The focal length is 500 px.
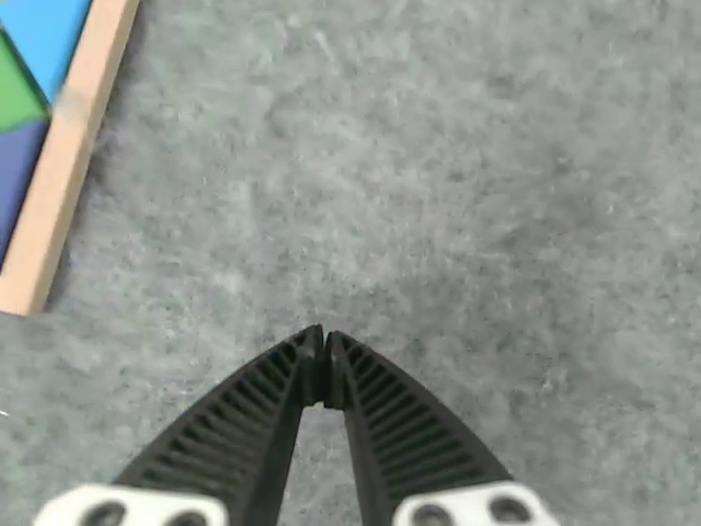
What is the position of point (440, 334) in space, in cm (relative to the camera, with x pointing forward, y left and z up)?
(16.6, -3.2, -2.6)

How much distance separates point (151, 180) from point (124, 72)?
37mm

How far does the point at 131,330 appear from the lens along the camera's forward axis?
152mm

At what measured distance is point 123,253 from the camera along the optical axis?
0.15 meters

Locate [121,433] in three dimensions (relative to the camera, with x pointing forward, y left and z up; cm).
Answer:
(14.9, 6.7, -5.3)

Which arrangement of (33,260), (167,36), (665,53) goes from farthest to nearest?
(665,53) → (167,36) → (33,260)

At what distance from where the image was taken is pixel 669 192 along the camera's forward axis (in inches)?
7.23

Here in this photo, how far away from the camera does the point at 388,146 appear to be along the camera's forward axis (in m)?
0.17

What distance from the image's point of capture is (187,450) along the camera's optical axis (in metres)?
0.09

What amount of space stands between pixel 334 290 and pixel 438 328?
0.04 meters

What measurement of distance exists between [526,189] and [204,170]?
0.11m

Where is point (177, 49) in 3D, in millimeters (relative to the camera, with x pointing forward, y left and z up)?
(165, 55, 68)

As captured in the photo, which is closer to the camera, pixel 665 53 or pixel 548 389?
pixel 548 389

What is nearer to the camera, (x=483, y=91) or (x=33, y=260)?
(x=33, y=260)

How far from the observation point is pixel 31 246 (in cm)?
14.5

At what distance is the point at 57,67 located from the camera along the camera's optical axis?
15.1 centimetres

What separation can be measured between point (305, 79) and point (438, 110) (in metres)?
0.05

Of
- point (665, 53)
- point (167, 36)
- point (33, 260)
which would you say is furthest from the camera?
point (665, 53)

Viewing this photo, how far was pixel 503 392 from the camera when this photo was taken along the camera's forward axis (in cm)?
16.6

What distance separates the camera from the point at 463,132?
176 mm

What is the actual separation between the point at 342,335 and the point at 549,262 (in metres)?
0.09

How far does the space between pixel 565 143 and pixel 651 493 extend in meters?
0.13

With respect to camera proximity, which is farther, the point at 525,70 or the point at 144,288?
the point at 525,70
